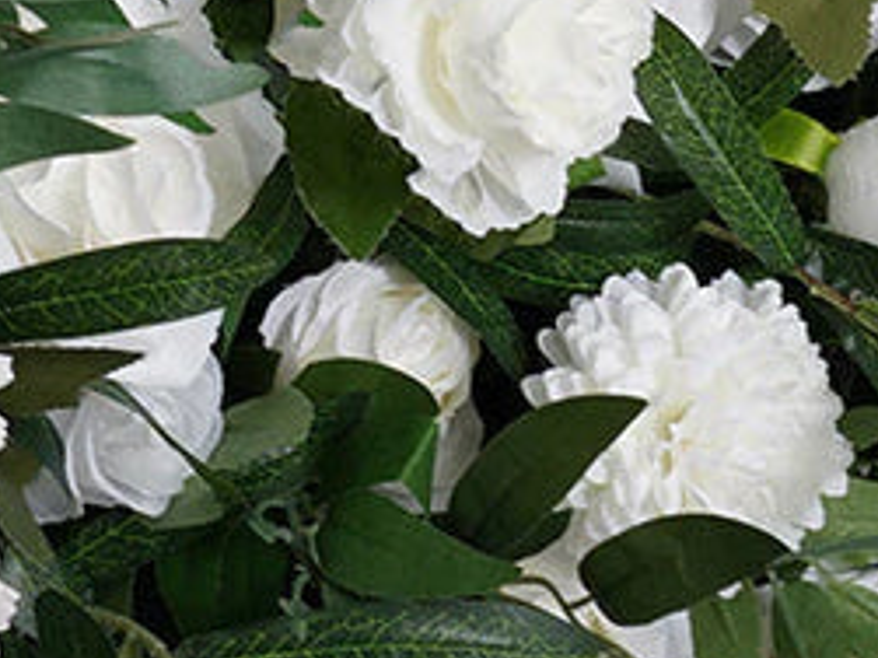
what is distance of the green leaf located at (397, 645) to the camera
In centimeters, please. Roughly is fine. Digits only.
116
